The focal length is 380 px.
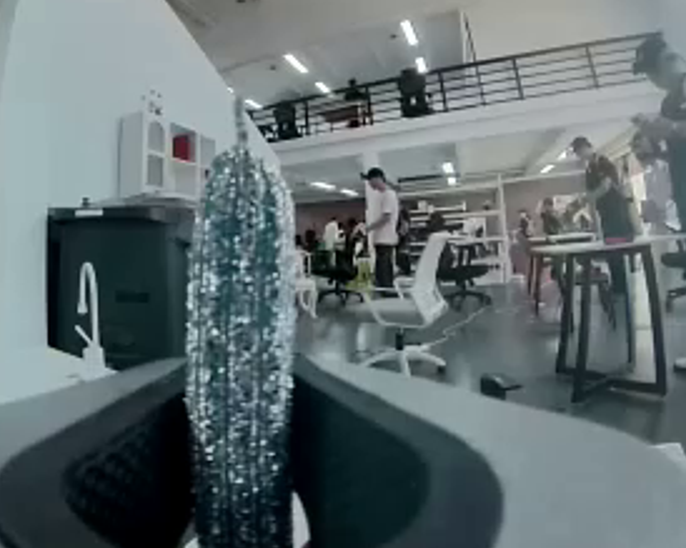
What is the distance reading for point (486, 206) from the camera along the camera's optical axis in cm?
577.0

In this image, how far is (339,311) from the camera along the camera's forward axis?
446.8 cm

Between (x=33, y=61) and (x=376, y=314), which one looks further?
(x=376, y=314)

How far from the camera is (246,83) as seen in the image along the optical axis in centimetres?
615.3

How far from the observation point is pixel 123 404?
0.237 ft

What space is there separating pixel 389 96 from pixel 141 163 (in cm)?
473.0

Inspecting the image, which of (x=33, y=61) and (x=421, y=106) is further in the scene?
(x=421, y=106)

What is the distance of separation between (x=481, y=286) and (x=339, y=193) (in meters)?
2.96

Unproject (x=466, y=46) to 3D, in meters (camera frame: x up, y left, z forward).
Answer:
(3.453, -2.143, 5.251)

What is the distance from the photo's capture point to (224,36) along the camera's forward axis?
544.6 centimetres

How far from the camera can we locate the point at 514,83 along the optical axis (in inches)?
202.27

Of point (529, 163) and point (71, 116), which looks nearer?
point (71, 116)

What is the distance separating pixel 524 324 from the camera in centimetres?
348.6

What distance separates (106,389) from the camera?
7.7 centimetres

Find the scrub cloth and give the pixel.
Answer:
[244, 391]

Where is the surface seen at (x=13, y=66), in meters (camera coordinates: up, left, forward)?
(0.732, 1.238, 0.909)

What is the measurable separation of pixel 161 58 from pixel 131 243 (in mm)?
2456

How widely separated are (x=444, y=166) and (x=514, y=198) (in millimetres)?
1319
